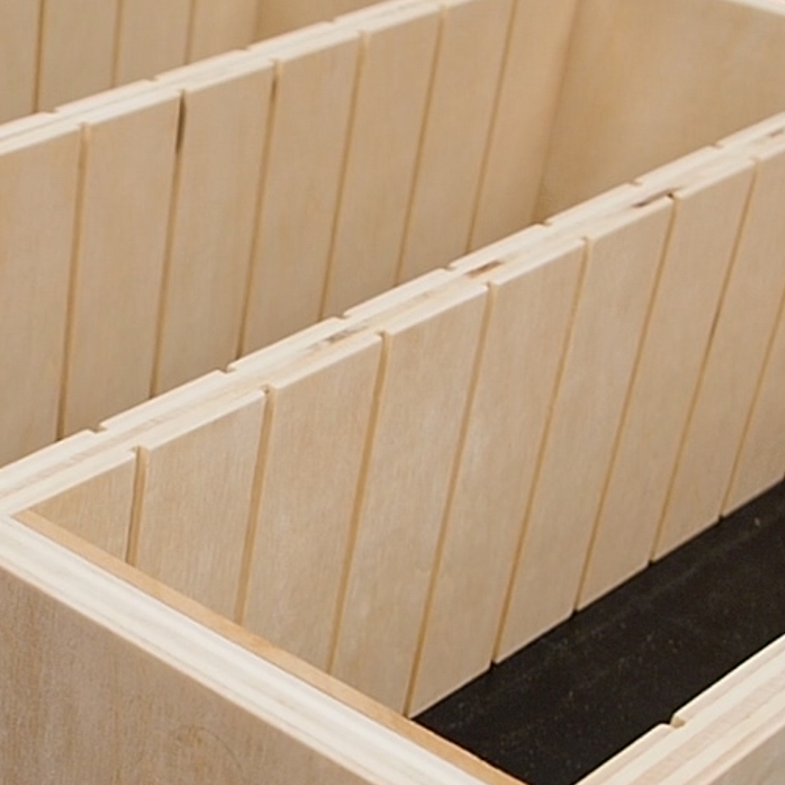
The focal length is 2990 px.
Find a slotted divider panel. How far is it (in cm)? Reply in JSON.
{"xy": [498, 463], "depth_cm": 89.9}
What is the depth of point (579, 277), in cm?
87.7
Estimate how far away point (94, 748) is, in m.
0.72
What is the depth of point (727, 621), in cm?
98.1
